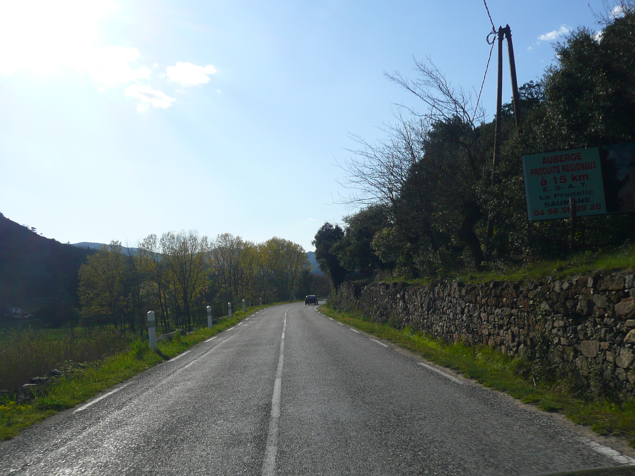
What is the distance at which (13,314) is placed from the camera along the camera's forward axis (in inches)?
1815

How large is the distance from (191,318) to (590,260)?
1859 inches

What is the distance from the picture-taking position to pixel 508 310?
819cm

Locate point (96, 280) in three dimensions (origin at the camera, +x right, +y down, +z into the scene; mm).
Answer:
(-24755, 4738, 46660)

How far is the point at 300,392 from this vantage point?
6.50 metres

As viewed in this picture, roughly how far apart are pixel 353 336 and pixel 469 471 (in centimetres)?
1142

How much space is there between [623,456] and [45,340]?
17.2 metres

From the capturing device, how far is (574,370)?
5835 millimetres

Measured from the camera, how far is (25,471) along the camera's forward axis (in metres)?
3.93

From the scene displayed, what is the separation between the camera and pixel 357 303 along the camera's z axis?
27789 mm

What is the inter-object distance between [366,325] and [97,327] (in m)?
34.0

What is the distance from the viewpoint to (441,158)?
1546 centimetres

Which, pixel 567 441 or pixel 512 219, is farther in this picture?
pixel 512 219

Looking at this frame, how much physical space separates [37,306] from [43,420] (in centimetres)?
5233

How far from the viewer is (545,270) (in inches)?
298

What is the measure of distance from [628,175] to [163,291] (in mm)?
43848

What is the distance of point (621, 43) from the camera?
8.46 meters

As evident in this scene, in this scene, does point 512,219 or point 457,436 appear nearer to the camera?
point 457,436

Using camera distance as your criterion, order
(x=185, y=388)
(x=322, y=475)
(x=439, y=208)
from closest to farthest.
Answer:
(x=322, y=475) < (x=185, y=388) < (x=439, y=208)

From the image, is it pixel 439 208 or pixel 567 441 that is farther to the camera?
pixel 439 208

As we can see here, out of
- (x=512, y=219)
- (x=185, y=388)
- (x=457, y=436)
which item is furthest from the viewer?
(x=512, y=219)

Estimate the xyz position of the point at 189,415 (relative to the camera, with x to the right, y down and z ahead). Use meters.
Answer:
(-1.70, 2.38, 5.51)

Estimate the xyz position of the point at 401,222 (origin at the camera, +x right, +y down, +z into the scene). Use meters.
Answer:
(3.61, -0.66, 17.37)
